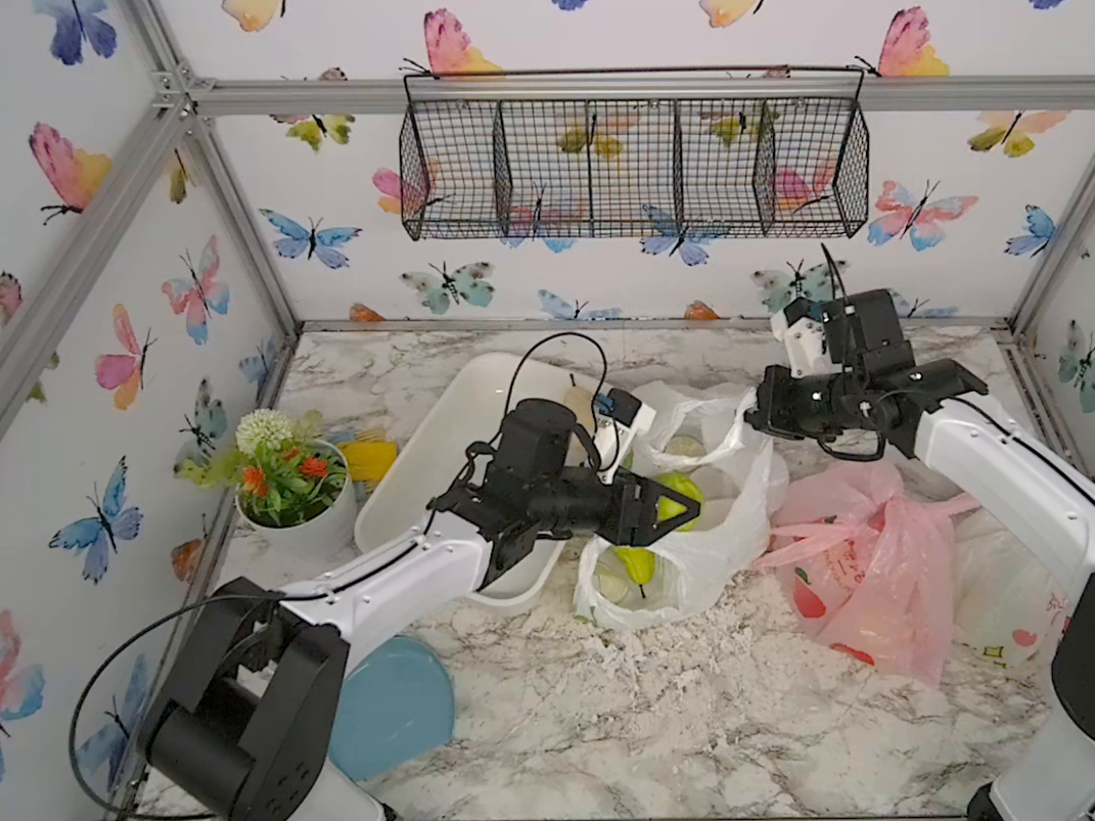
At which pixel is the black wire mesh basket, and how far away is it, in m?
(466, 155), 0.998 m
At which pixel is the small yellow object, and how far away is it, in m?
(367, 460), 1.102 m
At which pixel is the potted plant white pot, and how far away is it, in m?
(282, 470), 0.856 m
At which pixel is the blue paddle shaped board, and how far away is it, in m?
(415, 698), 0.862 m
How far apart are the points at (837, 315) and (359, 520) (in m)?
0.60
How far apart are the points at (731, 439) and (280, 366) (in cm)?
82.2
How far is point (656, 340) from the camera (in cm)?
121.7
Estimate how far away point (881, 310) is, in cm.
68.4
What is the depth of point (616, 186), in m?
1.03
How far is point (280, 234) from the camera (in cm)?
113.2
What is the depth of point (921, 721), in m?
0.85
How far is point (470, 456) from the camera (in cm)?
70.4
